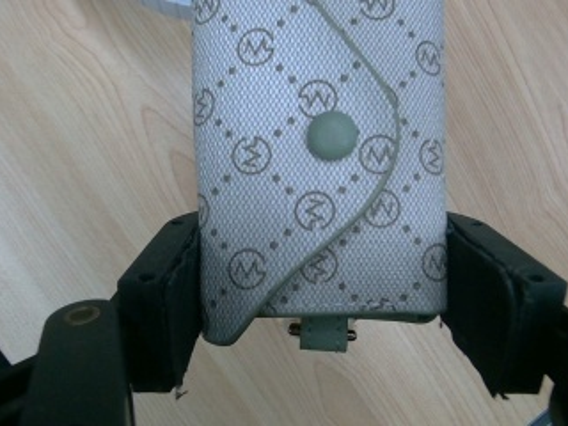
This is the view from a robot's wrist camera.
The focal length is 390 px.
Relative to the camera, the spot at <322, 94> sits at a depth of 0.08 m.
The depth of the spot at <561, 386> is 0.07 m.
Taking depth into account, the patterned key pouch at <322, 160> and the spot at <524, 118> are 0.23 m apart.
The actual distance between the spot at <70, 291> and the spot at <134, 339> is close to 0.16 m.
The depth of the spot at <70, 291> is 0.21 m.
distance from the spot at <322, 94> to the spot at <98, 96> is roughly 0.18 m
From where the picture was taken, the spot at <524, 118> is about 0.24 m away.
In terms of distance to the camera, between the spot at <98, 96> and the patterned key pouch at <322, 160> the larger belongs to the spot at <98, 96>.
